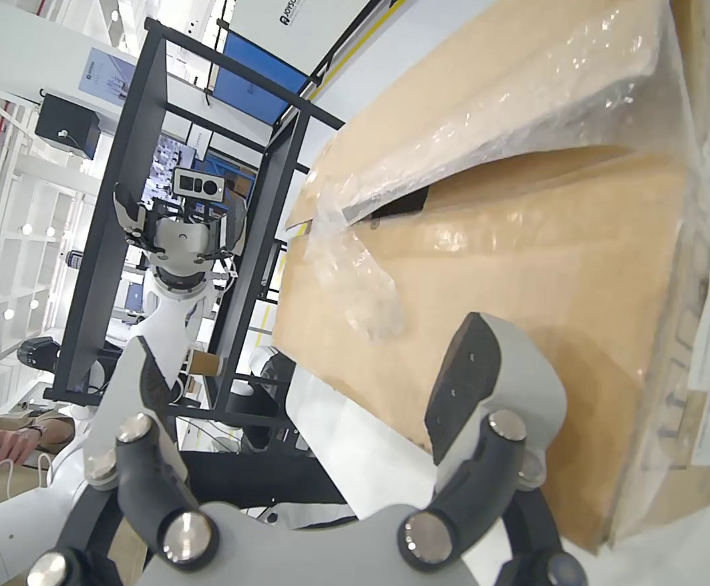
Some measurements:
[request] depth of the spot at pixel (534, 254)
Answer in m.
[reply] roughly 0.130 m
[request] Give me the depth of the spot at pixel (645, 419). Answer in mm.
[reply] roughly 91 mm
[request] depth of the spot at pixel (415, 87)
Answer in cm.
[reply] roughly 22.3 cm
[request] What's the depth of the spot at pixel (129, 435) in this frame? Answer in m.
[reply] roughly 0.069 m
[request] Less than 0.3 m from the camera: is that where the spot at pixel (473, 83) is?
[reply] yes
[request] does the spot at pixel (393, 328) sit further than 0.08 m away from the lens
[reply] yes
